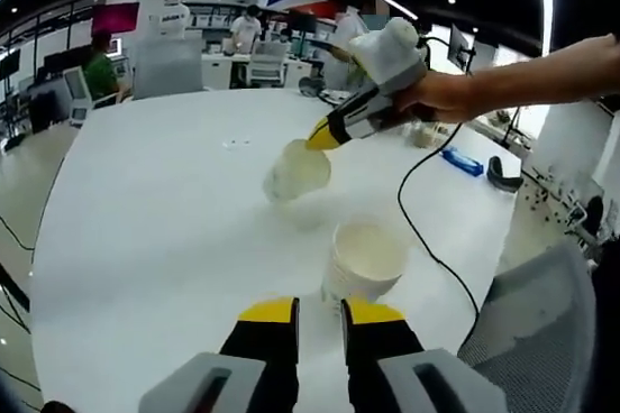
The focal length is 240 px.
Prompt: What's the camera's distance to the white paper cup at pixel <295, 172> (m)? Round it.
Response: 0.30 m.

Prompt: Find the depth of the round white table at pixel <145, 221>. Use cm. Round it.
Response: 29 cm.

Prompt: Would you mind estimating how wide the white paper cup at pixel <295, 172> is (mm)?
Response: 70 mm.

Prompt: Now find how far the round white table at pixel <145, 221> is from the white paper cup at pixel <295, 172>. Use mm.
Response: 252 mm.

